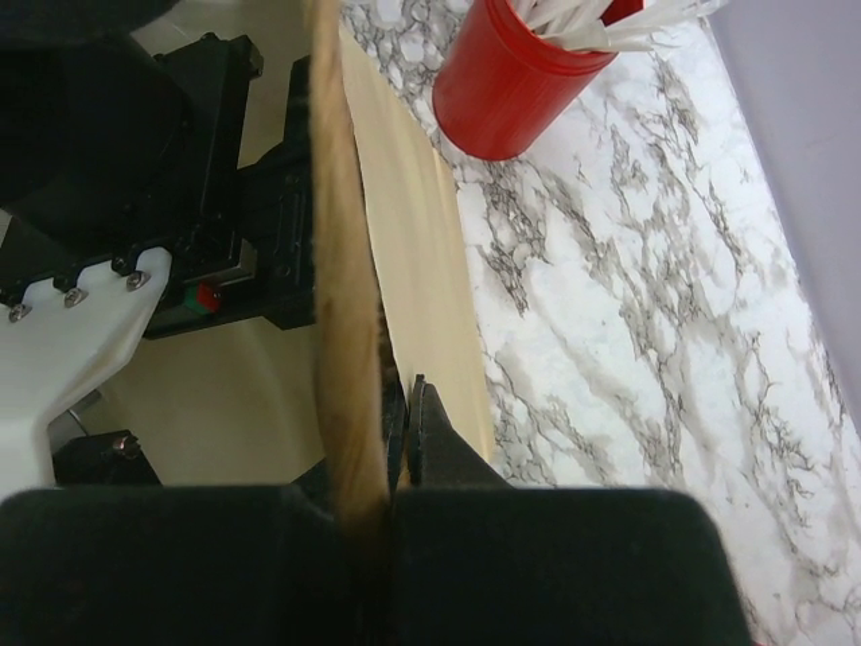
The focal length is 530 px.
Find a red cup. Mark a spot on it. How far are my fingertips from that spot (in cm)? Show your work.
Where the fingertips would meet: at (412, 395), depth ≈ 14.9 cm
Red cup: at (503, 84), depth ≈ 37.7 cm
Ahead = object depth − fingertip depth = 37.7 − 14.9 = 22.8 cm
Right of the fingertips ≈ 5.6 cm
Down from the fingertips ≈ -19.3 cm
Distance = √(ahead² + right² + down²) = √(22.8² + 5.6² + (-19.3)²) = 30.4 cm
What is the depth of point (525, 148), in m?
0.478
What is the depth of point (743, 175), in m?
0.560
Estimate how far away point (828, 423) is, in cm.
54.7
